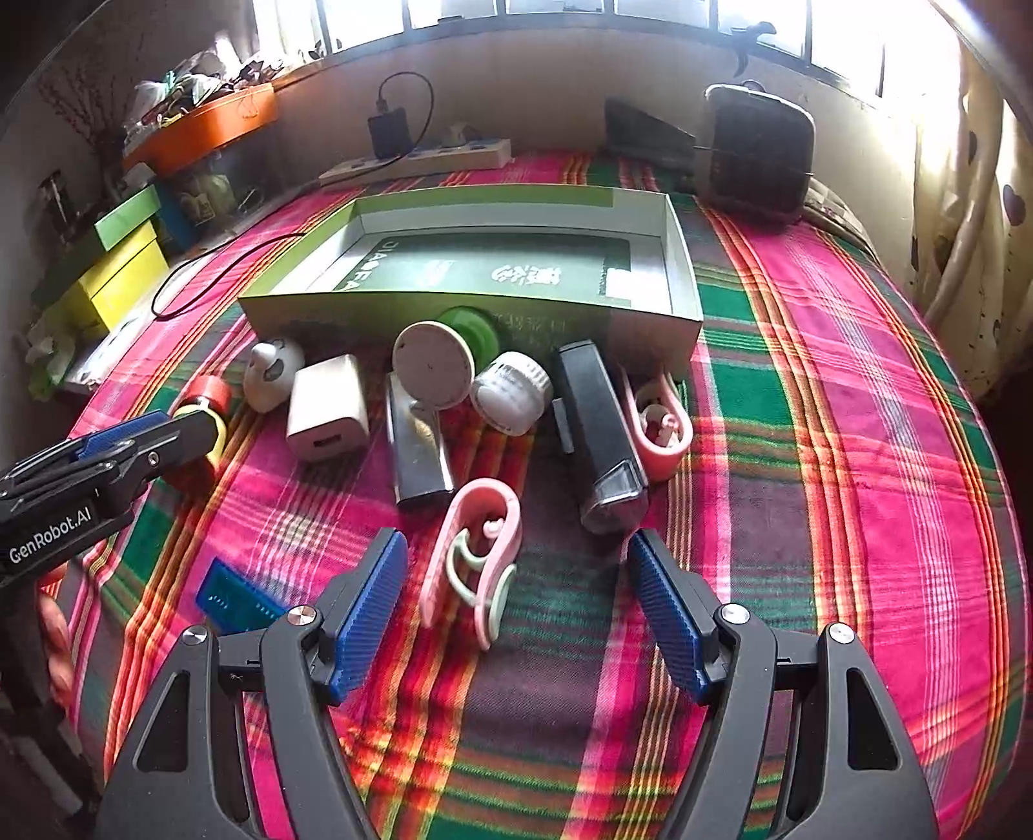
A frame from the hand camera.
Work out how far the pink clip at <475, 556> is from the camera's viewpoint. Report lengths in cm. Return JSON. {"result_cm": 11.7}
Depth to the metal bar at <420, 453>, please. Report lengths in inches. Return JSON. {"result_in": 5.6}
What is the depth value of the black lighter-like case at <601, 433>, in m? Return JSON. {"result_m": 0.121}
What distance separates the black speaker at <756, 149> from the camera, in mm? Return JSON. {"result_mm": 238}
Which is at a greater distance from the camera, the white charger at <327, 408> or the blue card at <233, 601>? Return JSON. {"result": "white charger"}
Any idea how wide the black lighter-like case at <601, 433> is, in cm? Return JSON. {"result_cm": 2.2}
